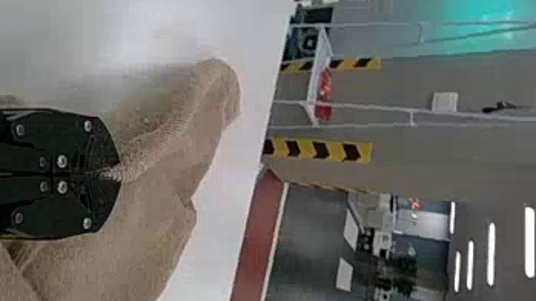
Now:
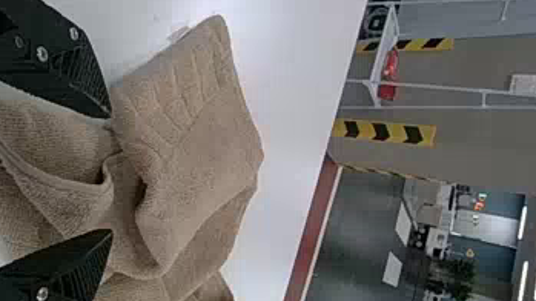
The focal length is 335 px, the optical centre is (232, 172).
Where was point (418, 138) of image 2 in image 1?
[356, 156]
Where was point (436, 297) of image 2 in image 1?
[386, 293]
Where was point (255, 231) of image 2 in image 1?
out of view
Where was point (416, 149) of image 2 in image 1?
[355, 166]
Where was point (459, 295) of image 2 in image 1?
[405, 289]
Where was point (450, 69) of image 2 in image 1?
[380, 88]
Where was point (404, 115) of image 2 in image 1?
[342, 134]
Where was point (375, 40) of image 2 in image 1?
[310, 60]
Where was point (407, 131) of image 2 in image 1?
[346, 149]
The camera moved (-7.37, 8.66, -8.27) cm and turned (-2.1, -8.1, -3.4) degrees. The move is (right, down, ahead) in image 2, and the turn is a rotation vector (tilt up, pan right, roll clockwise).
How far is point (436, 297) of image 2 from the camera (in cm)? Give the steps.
In image 1: (386, 293)
Lens distortion: small
With the camera's turn undone = (386, 293) rotated by (2.1, 8.1, 3.4) degrees = (437, 299)
Disparity in y = 299 - 297 = 2 px, too small to triangulate
Depth ~ 1160.7 cm
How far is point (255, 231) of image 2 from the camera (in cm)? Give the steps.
In image 1: out of view, so can't triangulate
Depth ~ 47.9 cm
